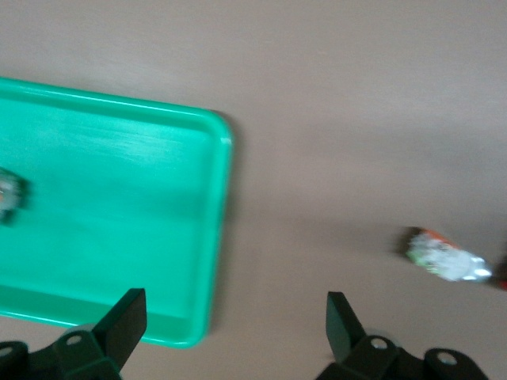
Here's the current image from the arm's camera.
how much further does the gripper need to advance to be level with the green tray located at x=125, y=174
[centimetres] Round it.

15 cm

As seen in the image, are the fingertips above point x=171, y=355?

Yes

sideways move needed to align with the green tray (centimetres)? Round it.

Left 12 cm

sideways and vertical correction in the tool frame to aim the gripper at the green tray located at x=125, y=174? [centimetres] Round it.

Left 12 cm, up 7 cm

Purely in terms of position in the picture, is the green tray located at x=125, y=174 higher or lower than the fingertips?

Higher

